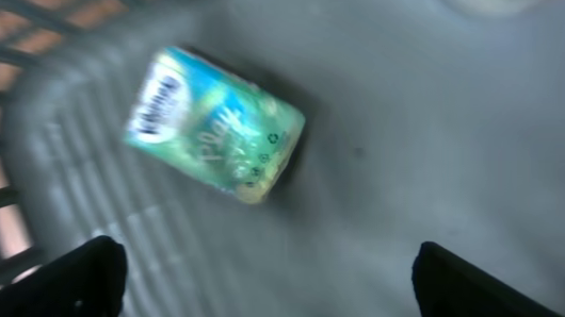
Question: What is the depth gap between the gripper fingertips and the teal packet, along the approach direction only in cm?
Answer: Approximately 7.1 centimeters.

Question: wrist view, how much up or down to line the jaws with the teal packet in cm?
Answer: Up by 0.9 centimeters.

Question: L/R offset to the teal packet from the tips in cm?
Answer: Left by 2.6 centimeters.

